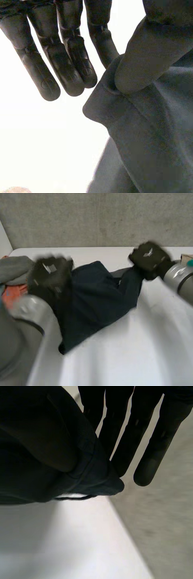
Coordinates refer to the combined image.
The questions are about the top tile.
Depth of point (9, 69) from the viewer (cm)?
64.8 centimetres.

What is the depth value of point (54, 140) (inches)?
28.8 inches.

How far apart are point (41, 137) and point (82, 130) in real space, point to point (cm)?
19.2 centimetres.

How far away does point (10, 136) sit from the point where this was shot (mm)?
672 millimetres.

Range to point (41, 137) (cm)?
71.3 centimetres.

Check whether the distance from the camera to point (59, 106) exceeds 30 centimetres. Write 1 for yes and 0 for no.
1

